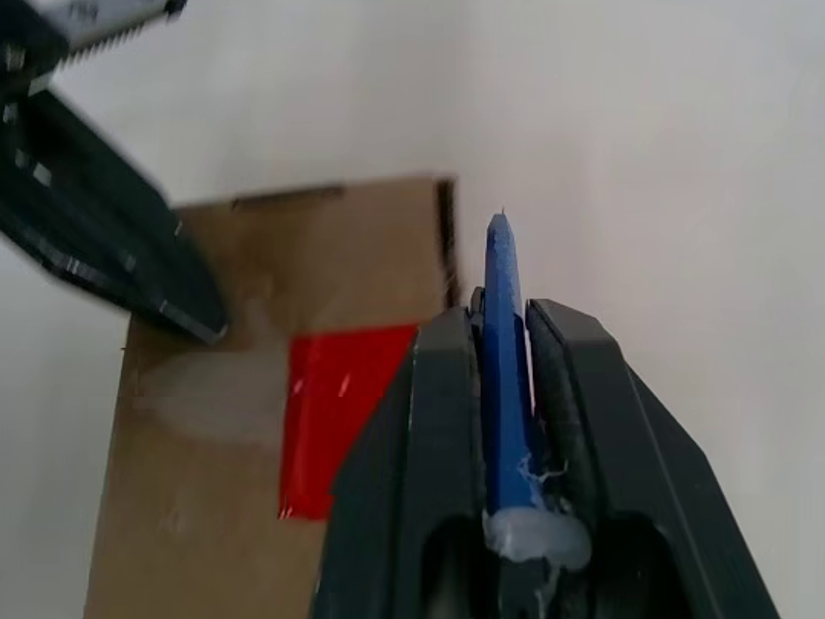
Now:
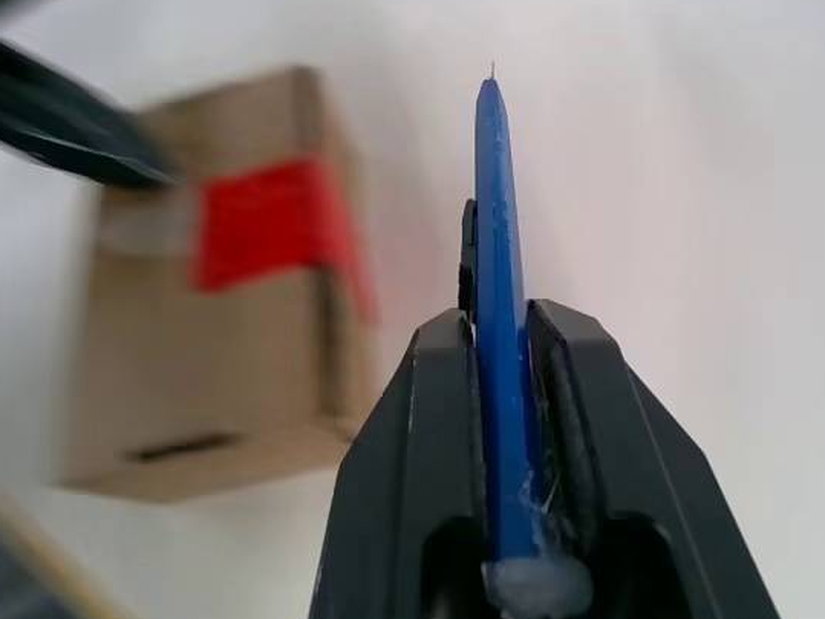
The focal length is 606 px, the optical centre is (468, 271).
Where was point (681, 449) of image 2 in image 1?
on the gripper
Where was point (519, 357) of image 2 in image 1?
on the gripper
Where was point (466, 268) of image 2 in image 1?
on the gripper
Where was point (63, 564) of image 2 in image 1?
out of view
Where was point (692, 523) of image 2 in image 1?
on the gripper
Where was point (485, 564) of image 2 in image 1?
on the gripper
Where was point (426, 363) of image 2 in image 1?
on the gripper
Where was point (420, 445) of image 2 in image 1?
on the gripper
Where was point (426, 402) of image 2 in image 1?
on the gripper
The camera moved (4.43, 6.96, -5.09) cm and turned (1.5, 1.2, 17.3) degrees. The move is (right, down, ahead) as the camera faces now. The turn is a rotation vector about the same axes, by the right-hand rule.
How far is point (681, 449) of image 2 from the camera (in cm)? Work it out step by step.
Same point in image 1: it moves with the camera, so can't triangulate
Depth ≈ 6.3 cm
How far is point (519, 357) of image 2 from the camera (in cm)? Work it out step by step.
Same point in image 1: it moves with the camera, so can't triangulate
Depth ≈ 7.8 cm
